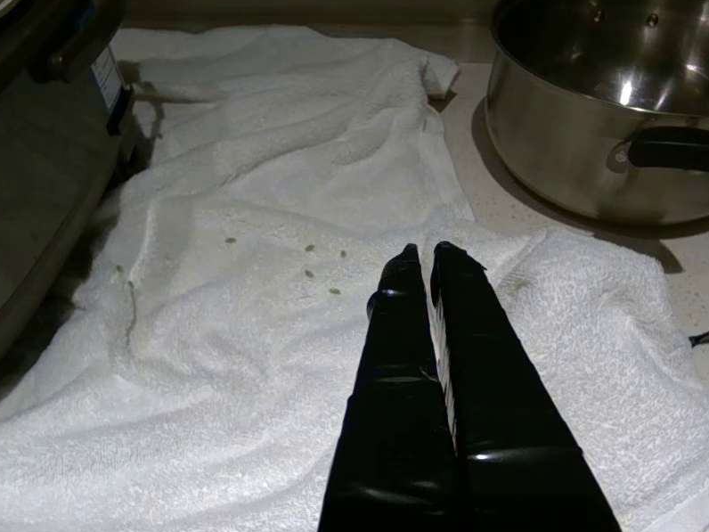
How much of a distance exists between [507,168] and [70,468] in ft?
1.237

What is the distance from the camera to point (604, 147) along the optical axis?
386 mm

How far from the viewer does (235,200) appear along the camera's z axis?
0.475 m

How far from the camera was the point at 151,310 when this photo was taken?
397 mm

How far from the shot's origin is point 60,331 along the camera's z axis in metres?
0.387

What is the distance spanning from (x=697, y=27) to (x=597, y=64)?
0.087 meters

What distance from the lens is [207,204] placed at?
47.0 cm

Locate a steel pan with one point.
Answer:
(656, 108)

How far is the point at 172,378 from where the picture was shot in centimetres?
36.0

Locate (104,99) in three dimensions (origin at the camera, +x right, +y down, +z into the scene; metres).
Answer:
(-0.180, -0.120, 0.436)

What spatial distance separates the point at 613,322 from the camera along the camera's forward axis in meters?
0.280

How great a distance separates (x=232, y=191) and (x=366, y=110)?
0.154 meters

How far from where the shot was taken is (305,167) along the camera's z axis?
0.507 meters

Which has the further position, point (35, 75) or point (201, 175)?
point (201, 175)

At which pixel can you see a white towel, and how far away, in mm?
[263,323], 382 mm

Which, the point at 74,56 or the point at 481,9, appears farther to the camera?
the point at 481,9

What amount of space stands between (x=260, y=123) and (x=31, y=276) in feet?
0.817

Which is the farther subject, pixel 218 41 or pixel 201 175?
pixel 218 41

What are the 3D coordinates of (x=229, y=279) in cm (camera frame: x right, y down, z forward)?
(-8.6, 1.0, 41.3)
